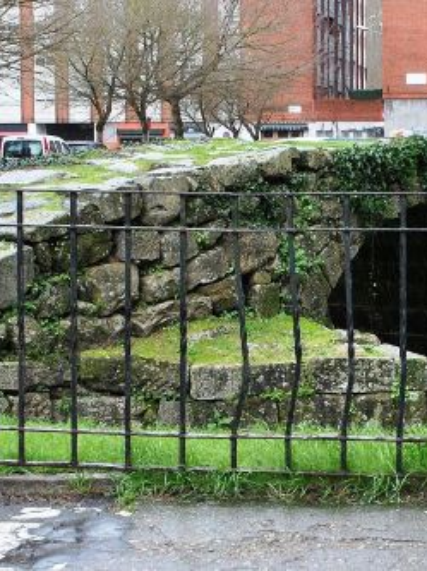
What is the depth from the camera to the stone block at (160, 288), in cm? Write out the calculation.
Edge pixels: (141, 284), (178, 284)
Physical size across the view ≈ 30.3 cm
Size in the image = 178 - 141 = 37 px
Focal length ≈ 1250 px
Depth = focal length * physical size / size in the image = 1250 * 30.3 / 37 = 1023.6 cm
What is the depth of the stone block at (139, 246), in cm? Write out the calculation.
Edge pixels: (115, 246), (160, 246)
Physical size across the view ≈ 35.5 cm
Size in the image = 160 - 115 = 45 px
Depth = focal length * physical size / size in the image = 1250 * 35.5 / 45 = 986.1 cm
